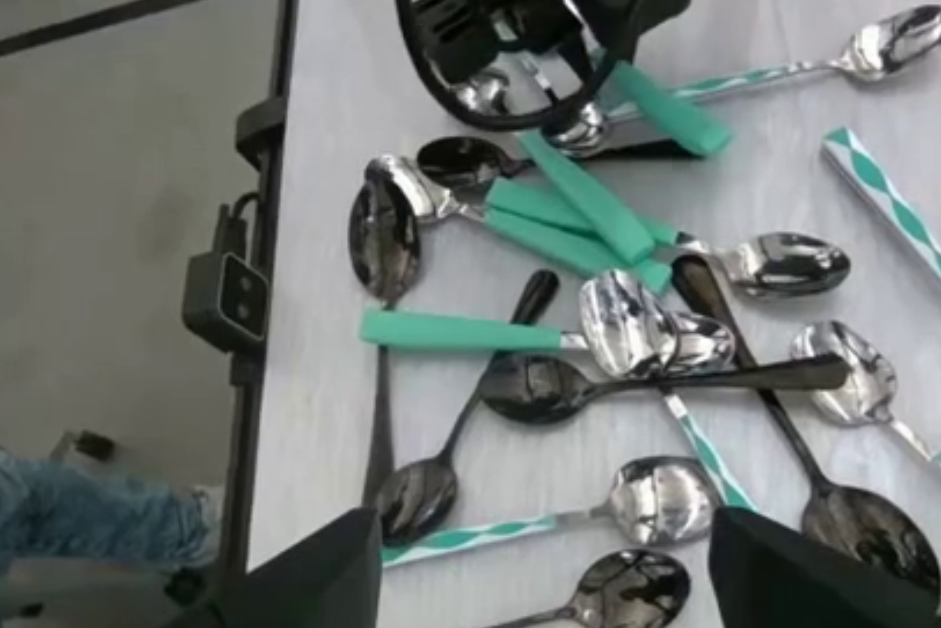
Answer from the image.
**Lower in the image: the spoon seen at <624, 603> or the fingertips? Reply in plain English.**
The spoon seen at <624, 603> is lower in the image.

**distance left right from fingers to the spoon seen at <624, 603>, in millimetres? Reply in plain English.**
The side offset from the fingertips to the spoon seen at <624, 603> works out to 57mm right.

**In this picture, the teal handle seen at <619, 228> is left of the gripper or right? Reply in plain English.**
Compared with the jaws, the teal handle seen at <619, 228> is off to the right.

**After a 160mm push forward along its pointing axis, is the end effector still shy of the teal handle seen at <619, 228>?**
yep

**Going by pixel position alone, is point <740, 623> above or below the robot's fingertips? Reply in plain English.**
In the image, point <740, 623> is below the robot's fingertips.

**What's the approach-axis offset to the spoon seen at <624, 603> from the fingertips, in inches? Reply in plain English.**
The fingertips would come level with the spoon seen at <624, 603> after a forward move of 7.3in.

